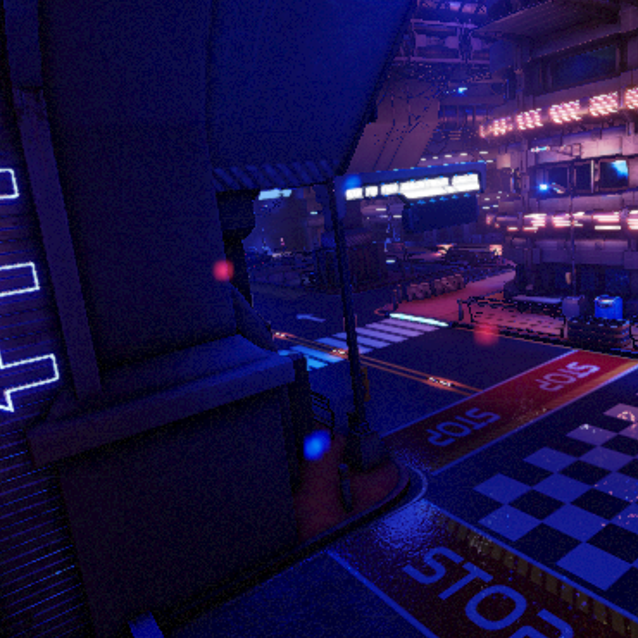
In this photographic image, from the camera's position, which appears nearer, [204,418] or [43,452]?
[43,452]

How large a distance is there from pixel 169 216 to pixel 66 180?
5.53 ft

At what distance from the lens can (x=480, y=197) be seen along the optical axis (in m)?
55.0

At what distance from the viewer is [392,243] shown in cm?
5712

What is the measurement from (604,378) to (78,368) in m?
16.2

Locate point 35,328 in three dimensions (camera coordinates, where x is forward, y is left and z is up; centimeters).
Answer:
(863, 434, -13)

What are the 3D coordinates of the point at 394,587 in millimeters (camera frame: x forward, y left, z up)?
(10159, -1375, -4830)

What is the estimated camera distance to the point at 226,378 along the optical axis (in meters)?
9.79

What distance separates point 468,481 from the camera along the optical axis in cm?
1318

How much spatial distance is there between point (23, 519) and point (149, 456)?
2.02 meters

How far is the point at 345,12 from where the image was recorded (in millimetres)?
10891

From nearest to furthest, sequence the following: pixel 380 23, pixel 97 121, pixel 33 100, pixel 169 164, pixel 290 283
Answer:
pixel 33 100
pixel 97 121
pixel 169 164
pixel 380 23
pixel 290 283

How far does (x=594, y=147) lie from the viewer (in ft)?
75.5

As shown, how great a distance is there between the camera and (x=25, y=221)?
27.4 feet

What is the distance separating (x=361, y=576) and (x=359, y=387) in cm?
462

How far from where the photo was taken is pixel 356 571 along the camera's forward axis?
10.7 m

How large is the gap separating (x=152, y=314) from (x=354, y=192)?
5903 mm

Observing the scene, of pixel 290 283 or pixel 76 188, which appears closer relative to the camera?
pixel 76 188

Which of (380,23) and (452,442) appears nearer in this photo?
(380,23)

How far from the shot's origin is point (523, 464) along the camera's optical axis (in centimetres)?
1359

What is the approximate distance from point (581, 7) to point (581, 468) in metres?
17.5

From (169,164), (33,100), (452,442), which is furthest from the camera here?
(452,442)

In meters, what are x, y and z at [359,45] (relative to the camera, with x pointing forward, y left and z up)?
(11.72, -0.89, 5.95)
